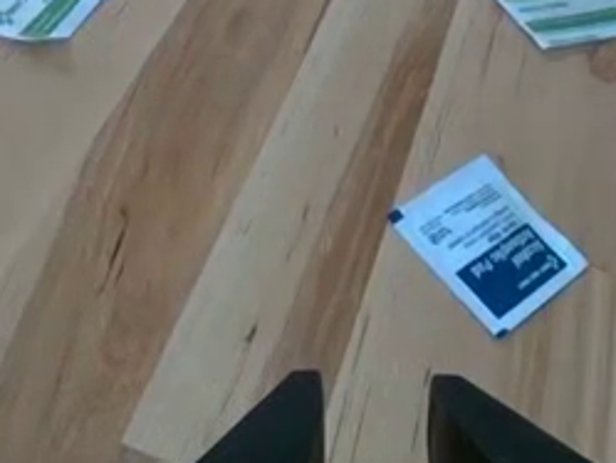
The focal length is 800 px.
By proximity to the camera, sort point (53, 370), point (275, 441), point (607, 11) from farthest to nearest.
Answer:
point (607, 11), point (53, 370), point (275, 441)

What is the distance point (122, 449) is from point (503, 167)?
0.519 feet

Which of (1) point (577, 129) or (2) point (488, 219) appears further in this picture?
(1) point (577, 129)

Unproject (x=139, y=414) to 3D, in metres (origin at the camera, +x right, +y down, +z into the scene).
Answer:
(-0.040, 0.044, 0.189)

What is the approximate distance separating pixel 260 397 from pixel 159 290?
0.127 feet

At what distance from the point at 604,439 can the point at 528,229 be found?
2.80 inches

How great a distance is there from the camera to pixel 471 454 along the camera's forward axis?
8.4 cm

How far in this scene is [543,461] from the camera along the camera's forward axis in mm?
77

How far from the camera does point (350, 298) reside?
225 millimetres

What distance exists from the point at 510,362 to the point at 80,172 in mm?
133

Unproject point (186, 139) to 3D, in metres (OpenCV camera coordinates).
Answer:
(-0.036, -0.027, 0.240)

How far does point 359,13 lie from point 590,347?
143mm

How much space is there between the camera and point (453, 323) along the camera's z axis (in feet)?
0.756

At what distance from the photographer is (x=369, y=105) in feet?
0.888

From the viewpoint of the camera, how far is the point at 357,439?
20.1 centimetres

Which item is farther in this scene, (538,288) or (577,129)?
(577,129)

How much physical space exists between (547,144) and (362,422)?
134 millimetres

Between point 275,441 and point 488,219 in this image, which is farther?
point 488,219

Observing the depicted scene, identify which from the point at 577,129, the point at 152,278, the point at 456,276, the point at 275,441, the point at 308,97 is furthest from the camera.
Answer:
the point at 577,129

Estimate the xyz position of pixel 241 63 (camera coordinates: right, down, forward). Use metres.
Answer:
(-0.022, -0.054, 0.265)

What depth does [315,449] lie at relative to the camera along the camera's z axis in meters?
0.081

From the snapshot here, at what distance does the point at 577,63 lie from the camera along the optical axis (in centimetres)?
31.7

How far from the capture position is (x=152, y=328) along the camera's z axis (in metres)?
0.203
